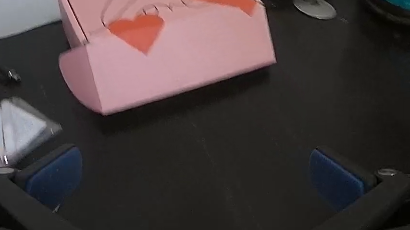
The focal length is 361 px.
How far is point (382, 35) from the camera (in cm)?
42.9
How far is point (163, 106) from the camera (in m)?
0.302
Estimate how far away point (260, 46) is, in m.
0.332
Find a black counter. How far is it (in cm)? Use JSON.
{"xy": [219, 135], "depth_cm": 28.1}
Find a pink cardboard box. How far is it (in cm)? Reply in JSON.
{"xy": [166, 49], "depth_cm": 29.3}
